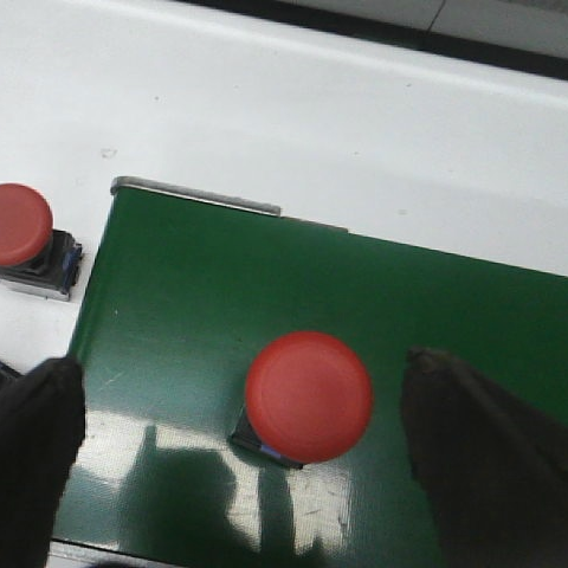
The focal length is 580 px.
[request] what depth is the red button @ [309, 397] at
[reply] 6.8 in
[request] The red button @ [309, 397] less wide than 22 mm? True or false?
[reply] false
